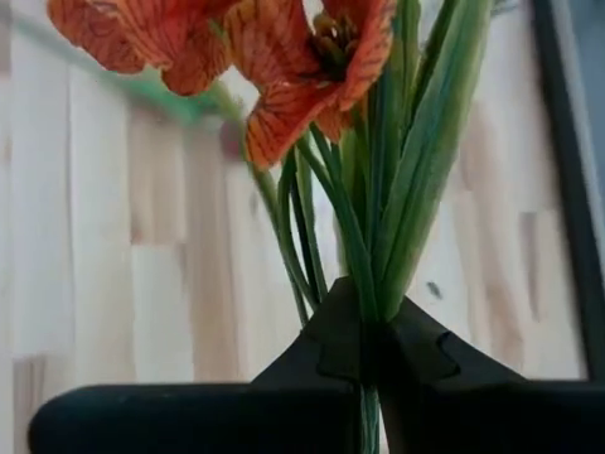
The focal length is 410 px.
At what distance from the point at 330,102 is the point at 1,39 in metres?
0.389

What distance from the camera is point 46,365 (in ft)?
1.044

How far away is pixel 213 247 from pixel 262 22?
28.0cm

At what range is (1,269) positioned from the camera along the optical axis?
324 mm

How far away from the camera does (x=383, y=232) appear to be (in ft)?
0.282

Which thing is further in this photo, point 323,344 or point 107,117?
point 107,117

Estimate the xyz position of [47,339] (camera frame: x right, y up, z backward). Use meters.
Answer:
(-0.196, -0.087, -0.321)

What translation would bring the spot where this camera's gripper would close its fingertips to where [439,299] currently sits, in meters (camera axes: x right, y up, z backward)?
(0.107, -0.047, -0.252)

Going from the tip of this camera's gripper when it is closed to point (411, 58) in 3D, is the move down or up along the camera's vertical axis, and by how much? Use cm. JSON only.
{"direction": "up", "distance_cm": 5.3}

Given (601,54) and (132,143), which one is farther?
(601,54)

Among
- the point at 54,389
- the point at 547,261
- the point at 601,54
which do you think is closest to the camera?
the point at 54,389

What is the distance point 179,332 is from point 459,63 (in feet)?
1.008

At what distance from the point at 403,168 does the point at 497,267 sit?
33.2 centimetres

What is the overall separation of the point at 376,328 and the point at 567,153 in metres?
0.400

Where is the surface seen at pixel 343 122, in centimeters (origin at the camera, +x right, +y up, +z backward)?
(0.9, 2.2, -8.6)

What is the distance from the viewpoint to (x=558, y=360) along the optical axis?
0.366m

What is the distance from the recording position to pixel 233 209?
350 millimetres

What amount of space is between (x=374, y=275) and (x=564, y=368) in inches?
15.05

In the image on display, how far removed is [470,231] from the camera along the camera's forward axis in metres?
0.372

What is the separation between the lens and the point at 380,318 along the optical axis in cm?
8.2

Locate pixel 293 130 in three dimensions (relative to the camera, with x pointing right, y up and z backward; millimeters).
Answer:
(-2, 19, -82)

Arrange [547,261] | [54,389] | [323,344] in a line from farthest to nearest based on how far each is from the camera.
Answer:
[547,261] → [54,389] → [323,344]

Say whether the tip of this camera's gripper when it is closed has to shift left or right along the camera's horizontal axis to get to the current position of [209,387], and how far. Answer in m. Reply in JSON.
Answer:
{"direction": "left", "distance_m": 0.025}

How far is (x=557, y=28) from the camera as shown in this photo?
399mm

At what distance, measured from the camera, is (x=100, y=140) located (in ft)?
1.131

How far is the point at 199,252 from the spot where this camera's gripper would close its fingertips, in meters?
0.255

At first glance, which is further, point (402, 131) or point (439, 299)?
point (439, 299)
